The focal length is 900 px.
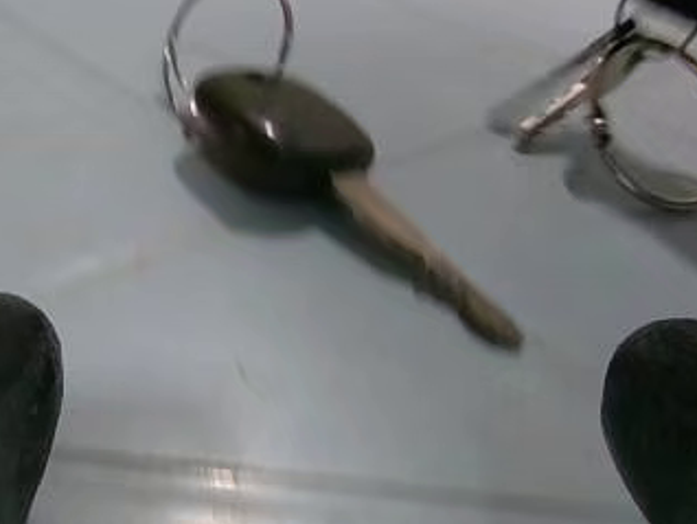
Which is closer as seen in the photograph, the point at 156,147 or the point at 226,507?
the point at 226,507

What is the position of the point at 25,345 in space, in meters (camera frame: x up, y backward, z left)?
(-0.008, -0.086, 0.032)

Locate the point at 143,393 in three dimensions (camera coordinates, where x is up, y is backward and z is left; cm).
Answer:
(-1.9, -12.4, 2.9)

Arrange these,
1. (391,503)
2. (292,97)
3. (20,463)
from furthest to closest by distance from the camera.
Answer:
(292,97) > (391,503) > (20,463)

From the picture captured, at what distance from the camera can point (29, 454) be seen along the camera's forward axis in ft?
0.280

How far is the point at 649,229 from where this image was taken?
0.198 meters

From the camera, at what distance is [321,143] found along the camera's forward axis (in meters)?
0.165

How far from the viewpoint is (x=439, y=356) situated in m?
0.148

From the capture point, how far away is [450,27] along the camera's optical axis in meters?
0.266

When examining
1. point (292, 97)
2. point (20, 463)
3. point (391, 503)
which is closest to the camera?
point (20, 463)

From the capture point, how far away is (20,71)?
184 millimetres

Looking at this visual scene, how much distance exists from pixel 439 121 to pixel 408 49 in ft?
0.128

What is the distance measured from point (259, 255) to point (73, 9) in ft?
0.330

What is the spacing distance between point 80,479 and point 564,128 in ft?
0.520

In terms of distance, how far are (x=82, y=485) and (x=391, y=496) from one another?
42 mm

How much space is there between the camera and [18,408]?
8.1 centimetres

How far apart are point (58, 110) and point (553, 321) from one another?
0.106 metres

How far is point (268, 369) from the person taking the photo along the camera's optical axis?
0.135 m

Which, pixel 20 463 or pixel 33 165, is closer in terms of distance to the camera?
pixel 20 463

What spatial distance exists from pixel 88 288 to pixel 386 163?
0.077 metres

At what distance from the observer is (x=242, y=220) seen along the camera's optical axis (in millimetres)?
164

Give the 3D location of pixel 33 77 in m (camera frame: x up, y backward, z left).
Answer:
(0.040, -0.184, 0.067)
